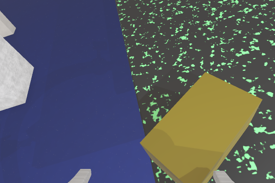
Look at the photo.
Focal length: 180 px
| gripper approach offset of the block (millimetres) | 28 |
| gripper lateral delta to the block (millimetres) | right by 37 |
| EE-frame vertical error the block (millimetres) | up by 15 |
